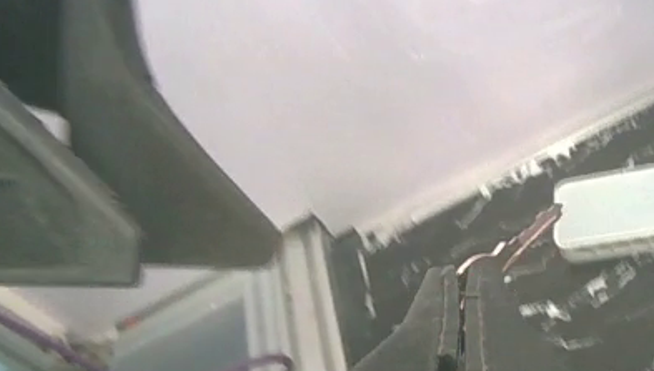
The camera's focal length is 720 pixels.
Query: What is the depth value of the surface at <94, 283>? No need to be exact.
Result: 17 centimeters.
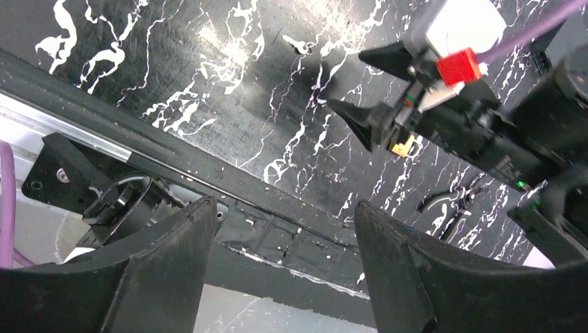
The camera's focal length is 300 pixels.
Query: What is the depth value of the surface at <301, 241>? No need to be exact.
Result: 45 centimeters.
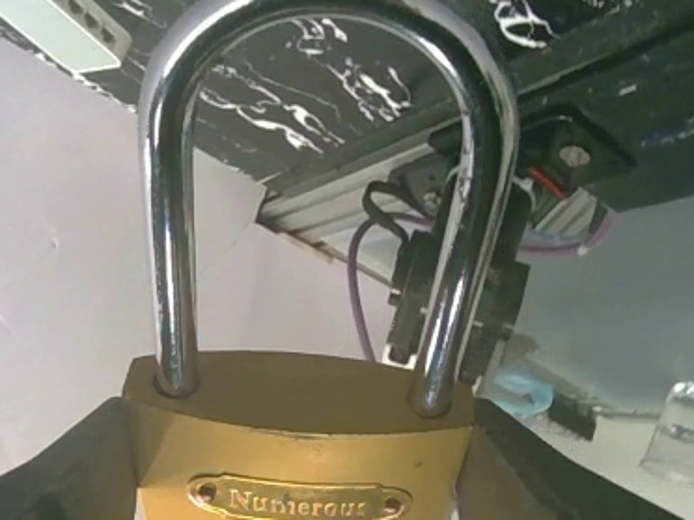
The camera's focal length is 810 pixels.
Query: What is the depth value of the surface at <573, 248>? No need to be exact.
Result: 65 centimeters.
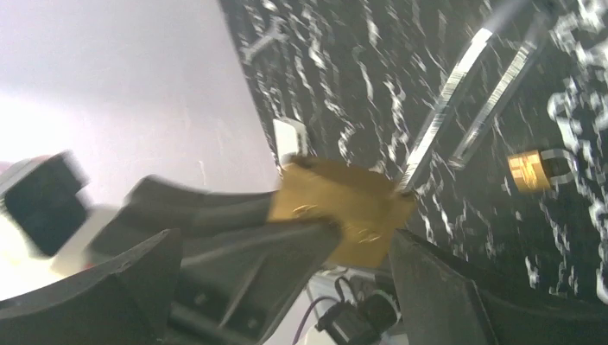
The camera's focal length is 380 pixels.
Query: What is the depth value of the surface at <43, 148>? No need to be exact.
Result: 66 centimeters.
